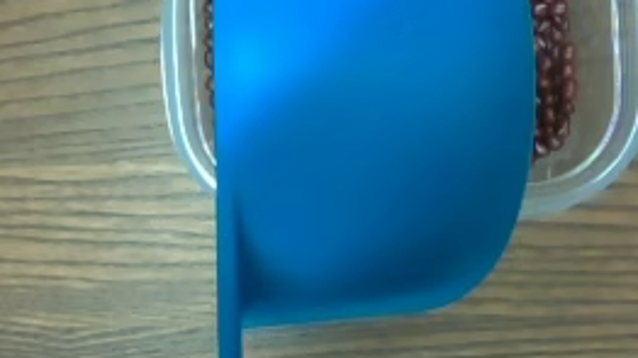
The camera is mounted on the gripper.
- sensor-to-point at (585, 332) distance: 34.2 centimetres
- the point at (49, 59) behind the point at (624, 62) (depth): 7.2 centimetres
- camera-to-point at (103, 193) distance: 34.1 centimetres
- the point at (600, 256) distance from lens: 33.9 centimetres
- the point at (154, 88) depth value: 33.7 centimetres
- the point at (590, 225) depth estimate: 33.8 centimetres
